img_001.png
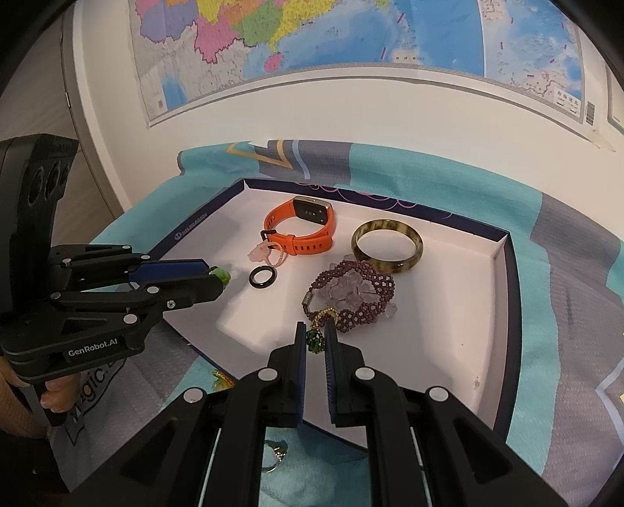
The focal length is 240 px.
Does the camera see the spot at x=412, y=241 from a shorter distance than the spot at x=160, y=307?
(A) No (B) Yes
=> A
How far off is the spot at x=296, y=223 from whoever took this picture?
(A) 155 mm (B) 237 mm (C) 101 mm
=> B
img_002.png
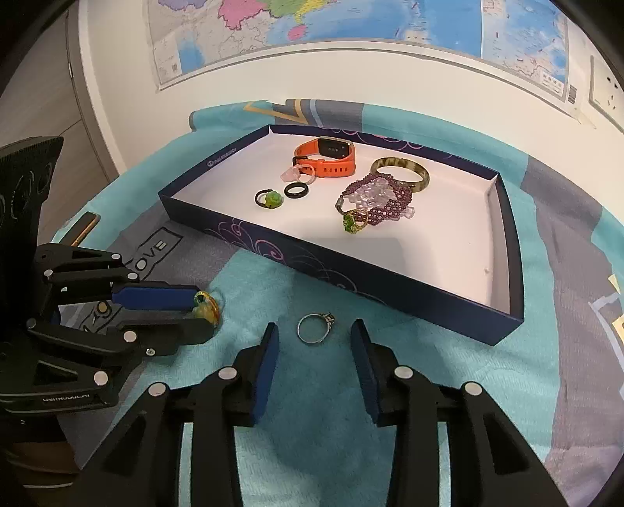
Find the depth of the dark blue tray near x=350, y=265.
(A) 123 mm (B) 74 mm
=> A
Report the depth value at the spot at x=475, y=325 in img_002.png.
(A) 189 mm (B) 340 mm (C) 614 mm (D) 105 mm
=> D
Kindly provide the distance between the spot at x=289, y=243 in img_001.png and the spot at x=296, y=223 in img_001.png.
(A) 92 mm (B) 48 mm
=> B
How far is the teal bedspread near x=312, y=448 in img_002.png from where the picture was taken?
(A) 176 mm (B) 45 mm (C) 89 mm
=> C
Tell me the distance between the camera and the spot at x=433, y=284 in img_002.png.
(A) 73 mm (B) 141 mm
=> B
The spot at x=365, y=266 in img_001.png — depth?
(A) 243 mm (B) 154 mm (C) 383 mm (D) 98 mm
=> B
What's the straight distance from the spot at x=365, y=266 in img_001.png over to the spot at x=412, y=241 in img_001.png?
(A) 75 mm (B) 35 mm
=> A
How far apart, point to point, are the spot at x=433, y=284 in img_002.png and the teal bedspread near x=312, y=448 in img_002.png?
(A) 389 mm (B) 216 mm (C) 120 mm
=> C
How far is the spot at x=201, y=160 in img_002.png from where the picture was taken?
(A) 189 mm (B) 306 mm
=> B
